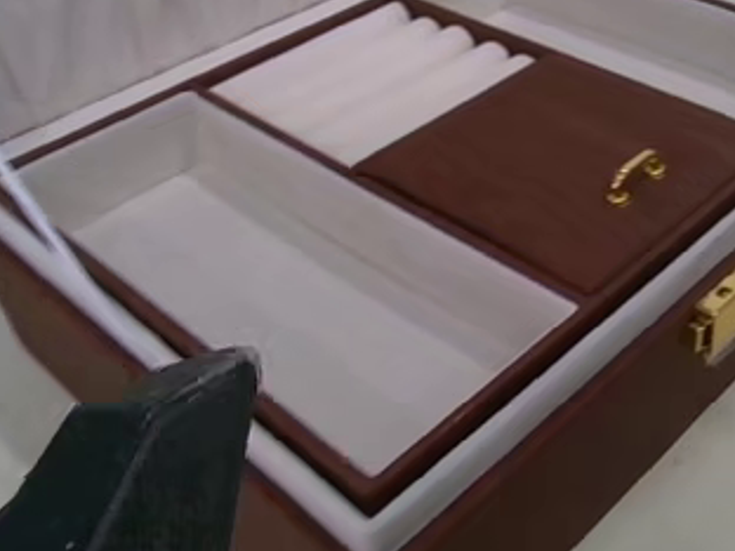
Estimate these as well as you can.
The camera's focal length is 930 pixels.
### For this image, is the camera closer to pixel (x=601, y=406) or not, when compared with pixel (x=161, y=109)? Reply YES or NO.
YES

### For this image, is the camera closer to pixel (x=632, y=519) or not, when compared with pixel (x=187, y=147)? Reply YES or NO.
YES

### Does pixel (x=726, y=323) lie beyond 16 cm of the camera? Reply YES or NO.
YES

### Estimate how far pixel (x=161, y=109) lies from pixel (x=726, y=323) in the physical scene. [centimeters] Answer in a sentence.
Taking depth into account, pixel (x=726, y=323) and pixel (x=161, y=109) are 17.0 cm apart.

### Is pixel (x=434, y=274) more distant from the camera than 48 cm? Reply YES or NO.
NO

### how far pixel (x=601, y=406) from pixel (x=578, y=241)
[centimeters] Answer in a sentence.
The distance of pixel (x=601, y=406) from pixel (x=578, y=241) is about 3.9 cm.

